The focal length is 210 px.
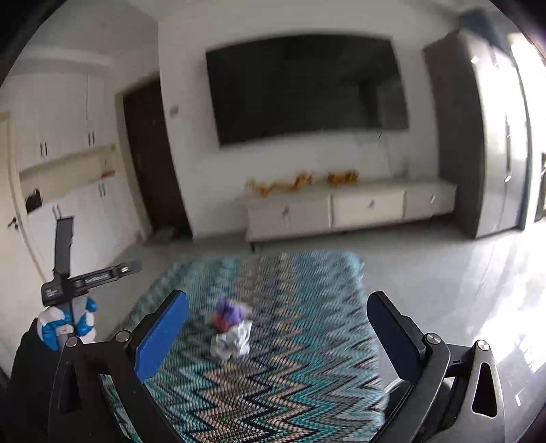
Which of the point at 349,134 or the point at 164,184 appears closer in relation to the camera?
the point at 349,134

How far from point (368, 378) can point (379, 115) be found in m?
1.710

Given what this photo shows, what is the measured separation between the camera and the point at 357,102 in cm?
130.1

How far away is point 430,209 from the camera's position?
138.5cm

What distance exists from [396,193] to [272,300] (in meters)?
1.337

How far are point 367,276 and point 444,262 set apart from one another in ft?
1.910

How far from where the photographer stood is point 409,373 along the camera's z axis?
0.060 meters

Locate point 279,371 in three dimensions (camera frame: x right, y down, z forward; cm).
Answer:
(0.4, 22.8, 28.9)

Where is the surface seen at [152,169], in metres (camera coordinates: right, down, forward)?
(-1.565, -0.781, 2.221)

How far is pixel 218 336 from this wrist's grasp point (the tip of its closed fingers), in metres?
0.257

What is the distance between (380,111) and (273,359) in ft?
5.702

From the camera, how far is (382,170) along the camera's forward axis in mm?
1570

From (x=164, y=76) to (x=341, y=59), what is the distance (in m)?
1.487

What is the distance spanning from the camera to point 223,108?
4.422 ft

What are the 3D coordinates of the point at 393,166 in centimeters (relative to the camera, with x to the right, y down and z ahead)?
(99.4, -56.0, 154.8)

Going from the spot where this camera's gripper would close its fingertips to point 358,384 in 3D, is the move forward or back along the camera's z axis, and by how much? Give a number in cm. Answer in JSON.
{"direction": "forward", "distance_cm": 10.8}

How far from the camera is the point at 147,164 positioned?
2.194 m

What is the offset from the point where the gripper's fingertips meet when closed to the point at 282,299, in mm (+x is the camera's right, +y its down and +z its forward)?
(9, 113, 320)

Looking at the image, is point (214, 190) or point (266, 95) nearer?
point (266, 95)

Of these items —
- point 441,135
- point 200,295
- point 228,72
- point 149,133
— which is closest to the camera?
point 200,295

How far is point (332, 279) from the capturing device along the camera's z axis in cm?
48.3

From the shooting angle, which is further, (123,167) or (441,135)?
(123,167)

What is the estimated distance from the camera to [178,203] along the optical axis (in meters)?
2.365

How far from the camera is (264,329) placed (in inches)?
14.95

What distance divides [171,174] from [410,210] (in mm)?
2499

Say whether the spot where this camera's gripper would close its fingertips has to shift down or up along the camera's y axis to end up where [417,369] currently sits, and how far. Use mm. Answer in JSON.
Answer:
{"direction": "down", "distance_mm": 17}

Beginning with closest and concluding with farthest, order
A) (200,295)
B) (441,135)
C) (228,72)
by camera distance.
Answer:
(200,295)
(228,72)
(441,135)
